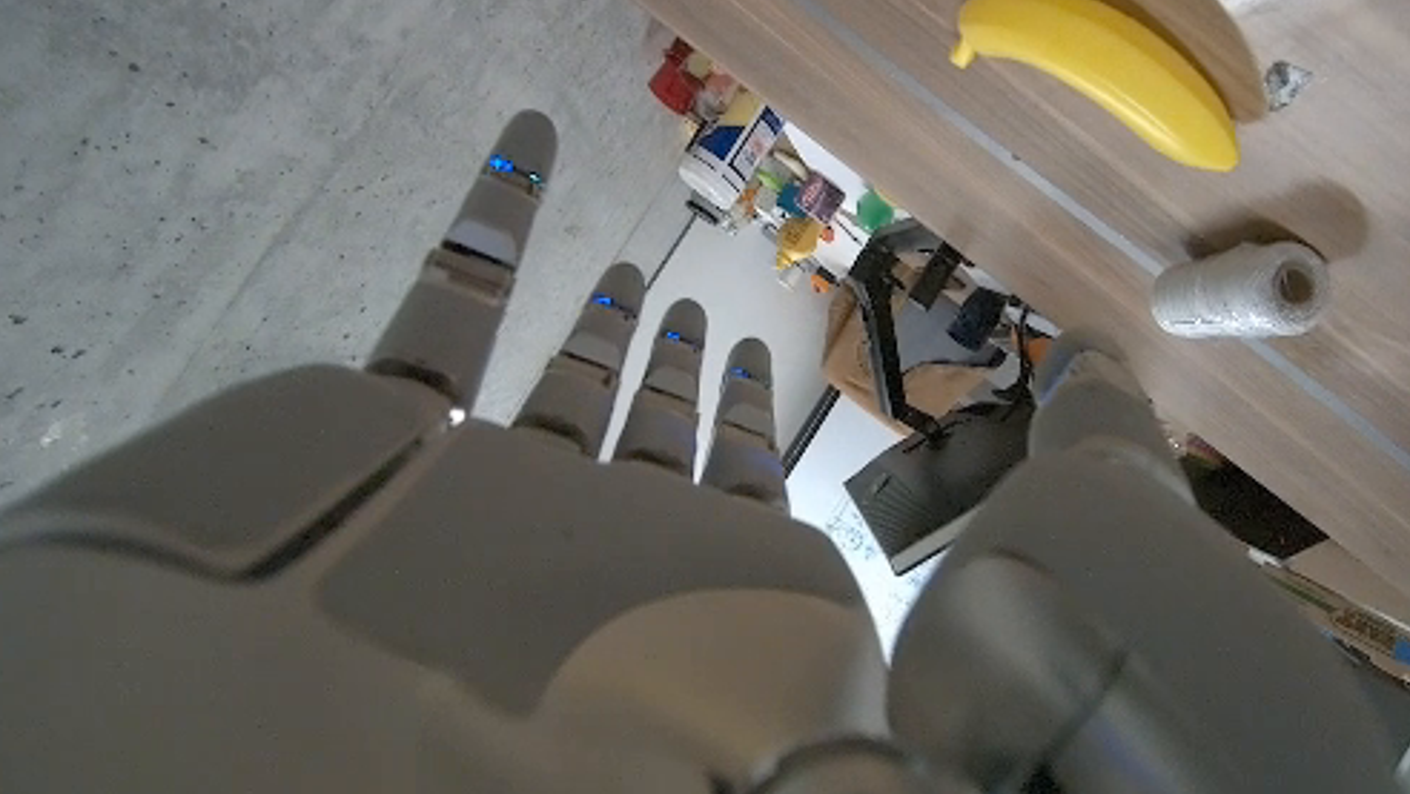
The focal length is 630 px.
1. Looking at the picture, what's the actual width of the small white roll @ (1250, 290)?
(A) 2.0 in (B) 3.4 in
A
